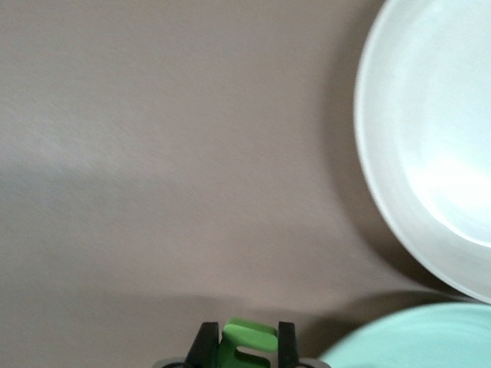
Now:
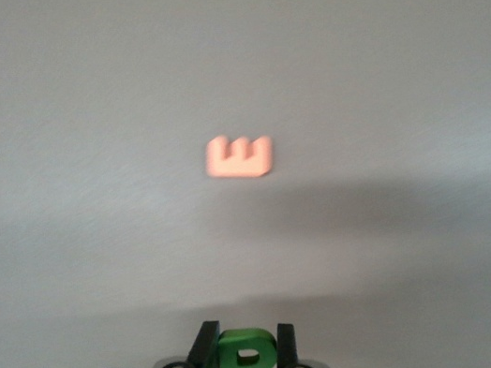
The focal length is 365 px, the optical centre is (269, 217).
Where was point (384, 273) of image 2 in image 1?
out of view
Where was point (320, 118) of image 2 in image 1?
out of view
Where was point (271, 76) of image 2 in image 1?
out of view
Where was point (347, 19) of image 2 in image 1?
out of view
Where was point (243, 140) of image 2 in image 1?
out of view
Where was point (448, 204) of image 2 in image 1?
out of view
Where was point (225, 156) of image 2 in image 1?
out of view
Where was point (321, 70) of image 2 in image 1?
out of view
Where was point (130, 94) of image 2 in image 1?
out of view
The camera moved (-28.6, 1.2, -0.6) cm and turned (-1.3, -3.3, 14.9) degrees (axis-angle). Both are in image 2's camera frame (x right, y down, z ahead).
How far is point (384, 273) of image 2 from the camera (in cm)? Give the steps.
In image 1: out of view, so can't triangulate
Depth ≈ 20.9 cm
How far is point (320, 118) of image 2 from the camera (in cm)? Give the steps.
In image 1: out of view, so can't triangulate
Depth ≈ 20.4 cm
